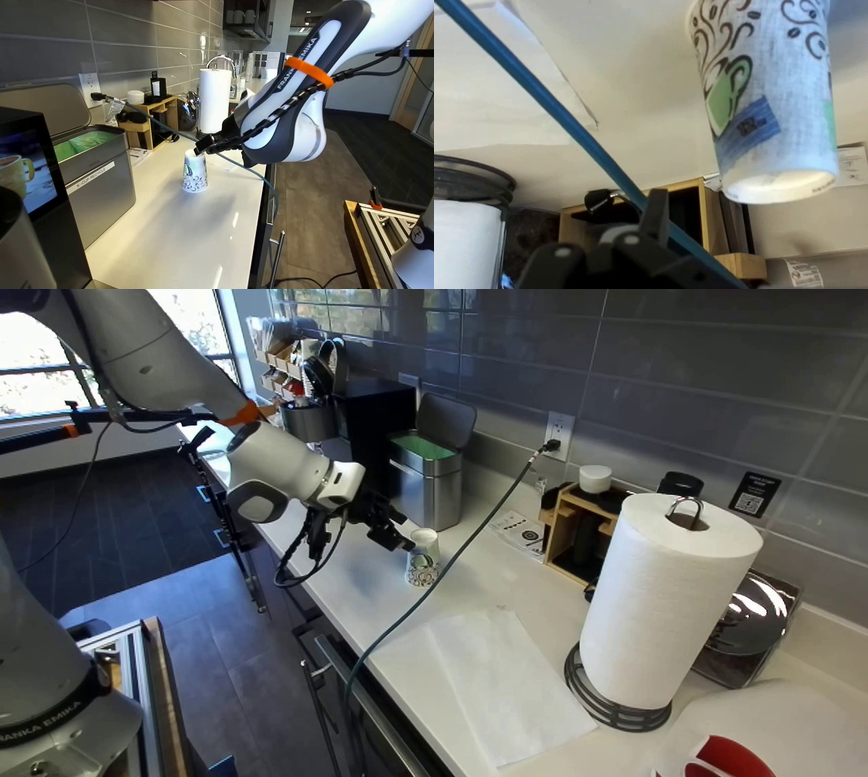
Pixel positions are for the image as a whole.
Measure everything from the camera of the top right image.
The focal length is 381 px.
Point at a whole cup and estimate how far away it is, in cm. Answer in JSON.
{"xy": [767, 88], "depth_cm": 20.2}
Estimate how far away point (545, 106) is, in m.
0.20
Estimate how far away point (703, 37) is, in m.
0.23
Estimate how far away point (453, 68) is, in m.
0.27
